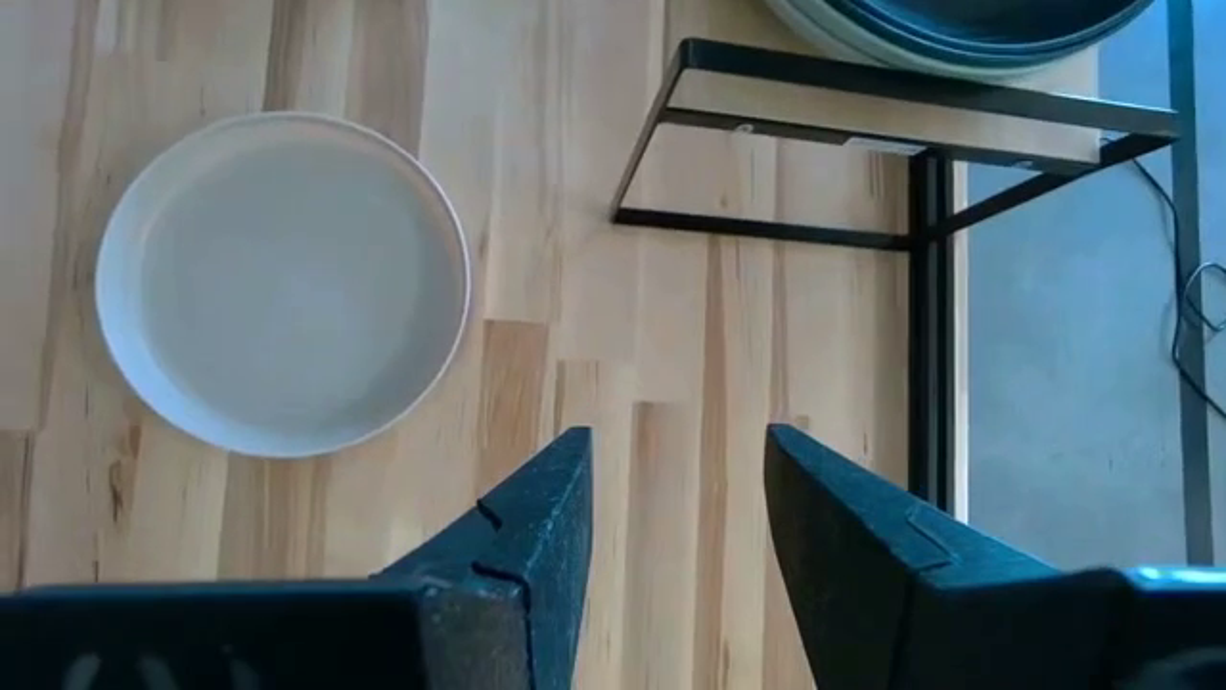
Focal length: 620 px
### If I'm looking through this camera, how far away is the pale plate at (288, 280) in inches? A rough figure will do. Just the number.
14

### Estimate the pale plate at (288, 280)'s real width, not how big it looks in the image. Answer in inches. A rough figure will do. Just the number.
7

